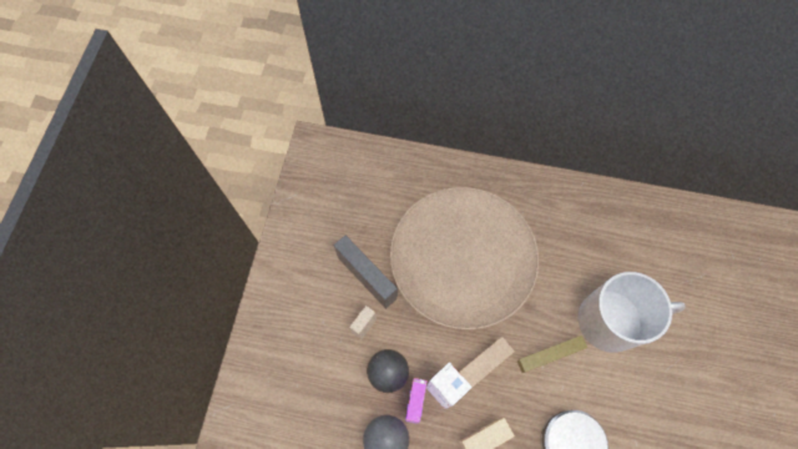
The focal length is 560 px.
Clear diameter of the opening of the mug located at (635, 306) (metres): 0.089m
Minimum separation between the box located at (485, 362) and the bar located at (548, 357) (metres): 0.013m
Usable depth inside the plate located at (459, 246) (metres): 0.021m
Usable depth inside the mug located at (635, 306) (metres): 0.091m
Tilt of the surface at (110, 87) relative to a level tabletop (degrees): 90 degrees
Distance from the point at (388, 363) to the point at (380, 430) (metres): 0.086m
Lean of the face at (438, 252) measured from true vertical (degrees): 90 degrees
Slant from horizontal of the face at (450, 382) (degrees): 0 degrees
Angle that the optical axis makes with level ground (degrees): 69 degrees
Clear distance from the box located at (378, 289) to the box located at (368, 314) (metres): 0.021m
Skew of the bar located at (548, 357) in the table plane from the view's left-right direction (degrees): 20 degrees
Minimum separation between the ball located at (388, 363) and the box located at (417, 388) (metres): 0.008m
